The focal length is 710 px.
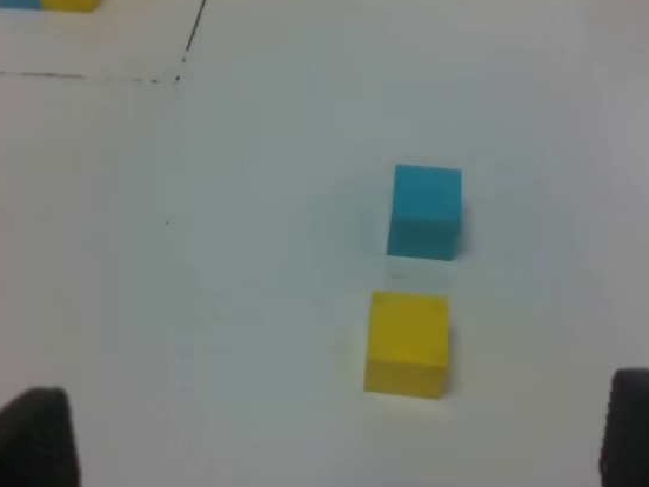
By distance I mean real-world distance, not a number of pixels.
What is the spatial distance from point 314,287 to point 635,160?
24.8cm

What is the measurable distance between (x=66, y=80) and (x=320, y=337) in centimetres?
29.8

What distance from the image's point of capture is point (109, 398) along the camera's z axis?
39.0 centimetres

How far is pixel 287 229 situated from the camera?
0.46 m

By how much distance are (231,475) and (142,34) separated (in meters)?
0.38

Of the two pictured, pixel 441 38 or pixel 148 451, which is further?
pixel 441 38

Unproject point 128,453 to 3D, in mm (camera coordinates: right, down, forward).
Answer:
(-101, 108, 372)

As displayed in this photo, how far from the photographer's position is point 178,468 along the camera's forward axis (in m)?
0.37

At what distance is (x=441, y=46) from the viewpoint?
0.58 meters

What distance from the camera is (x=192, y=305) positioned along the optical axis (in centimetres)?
42.7

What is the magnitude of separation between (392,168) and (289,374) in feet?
0.56

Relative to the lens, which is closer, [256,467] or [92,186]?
[256,467]

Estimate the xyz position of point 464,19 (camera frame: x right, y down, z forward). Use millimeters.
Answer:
(117, -187, 602)

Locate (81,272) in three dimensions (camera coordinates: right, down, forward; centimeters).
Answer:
(-15.0, 1.8, 44.1)

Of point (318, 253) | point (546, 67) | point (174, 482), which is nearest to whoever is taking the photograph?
point (174, 482)

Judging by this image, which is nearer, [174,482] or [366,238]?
[174,482]

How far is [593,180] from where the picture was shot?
0.49 meters

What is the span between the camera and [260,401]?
0.39m

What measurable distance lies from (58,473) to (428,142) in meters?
0.43

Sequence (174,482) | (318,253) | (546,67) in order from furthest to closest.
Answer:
1. (546,67)
2. (318,253)
3. (174,482)

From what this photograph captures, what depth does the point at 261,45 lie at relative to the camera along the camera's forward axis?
579 mm

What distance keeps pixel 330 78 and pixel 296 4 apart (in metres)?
0.10

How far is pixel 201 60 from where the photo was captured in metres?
0.57
